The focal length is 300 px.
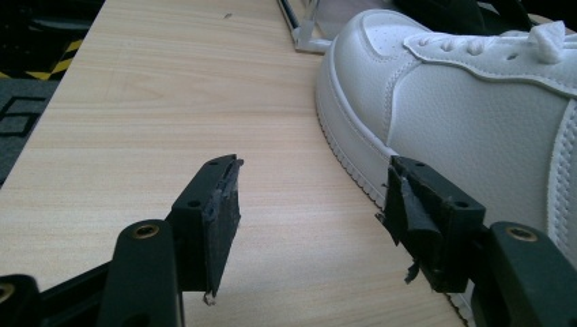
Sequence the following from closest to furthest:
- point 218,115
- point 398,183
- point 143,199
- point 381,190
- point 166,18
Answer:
point 398,183, point 143,199, point 381,190, point 218,115, point 166,18

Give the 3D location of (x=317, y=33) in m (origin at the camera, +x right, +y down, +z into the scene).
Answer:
(0.031, -0.133, 0.301)

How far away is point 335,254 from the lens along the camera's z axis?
5.32 inches

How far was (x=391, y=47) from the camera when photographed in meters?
0.170

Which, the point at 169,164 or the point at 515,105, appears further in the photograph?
the point at 169,164

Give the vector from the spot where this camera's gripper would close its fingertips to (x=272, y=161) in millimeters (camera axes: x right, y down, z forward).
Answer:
(-19, -8, 57)

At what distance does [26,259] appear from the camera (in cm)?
10.6

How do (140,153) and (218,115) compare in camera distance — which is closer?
(140,153)

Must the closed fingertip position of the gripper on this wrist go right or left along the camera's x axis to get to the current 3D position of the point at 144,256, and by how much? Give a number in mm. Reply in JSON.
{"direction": "left", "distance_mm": 38}

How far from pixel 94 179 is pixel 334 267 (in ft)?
0.385

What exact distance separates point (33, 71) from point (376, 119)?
1284 mm

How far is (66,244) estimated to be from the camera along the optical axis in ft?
0.370

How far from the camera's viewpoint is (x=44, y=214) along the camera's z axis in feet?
0.391

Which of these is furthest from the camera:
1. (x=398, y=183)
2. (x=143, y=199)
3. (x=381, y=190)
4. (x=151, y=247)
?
(x=381, y=190)

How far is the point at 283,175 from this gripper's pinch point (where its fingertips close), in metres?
0.053

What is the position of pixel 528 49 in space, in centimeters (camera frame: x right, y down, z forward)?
(9.0, -4.2, 10.9)

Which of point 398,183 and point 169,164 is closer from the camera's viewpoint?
point 398,183

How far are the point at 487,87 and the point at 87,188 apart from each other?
0.574 ft

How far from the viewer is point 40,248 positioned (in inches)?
4.31

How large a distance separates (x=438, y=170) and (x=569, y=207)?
1.77 inches

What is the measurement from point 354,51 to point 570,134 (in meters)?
0.121

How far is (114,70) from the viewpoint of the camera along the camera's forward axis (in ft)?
0.651

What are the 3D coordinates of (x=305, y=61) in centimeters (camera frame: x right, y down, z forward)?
(1.7, -9.1, 26.5)

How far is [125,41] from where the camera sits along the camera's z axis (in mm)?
227

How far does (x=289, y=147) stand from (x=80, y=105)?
123mm

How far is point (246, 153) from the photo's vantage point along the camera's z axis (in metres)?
0.169

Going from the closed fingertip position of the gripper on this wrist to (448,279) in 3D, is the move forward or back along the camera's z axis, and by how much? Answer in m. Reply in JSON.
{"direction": "back", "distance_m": 0.039}
